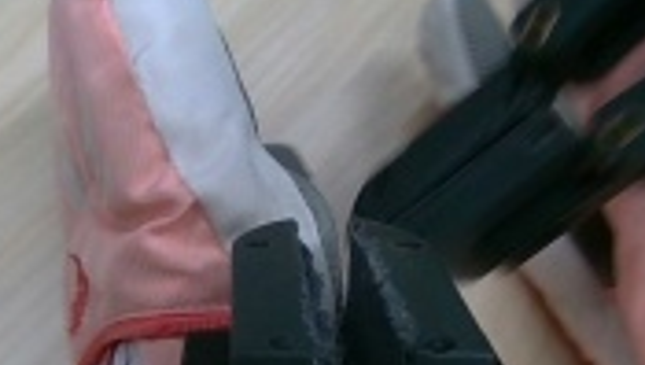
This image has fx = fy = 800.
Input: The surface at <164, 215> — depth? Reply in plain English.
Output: The range from the camera to the surface at <164, 215> is 106 mm.
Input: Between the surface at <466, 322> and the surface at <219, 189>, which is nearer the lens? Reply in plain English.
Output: Weighing the surface at <219, 189> against the surface at <466, 322> for camera distance, the nearer is the surface at <466, 322>.
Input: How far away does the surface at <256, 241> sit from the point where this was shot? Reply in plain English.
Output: The surface at <256, 241> sits 96 mm from the camera.
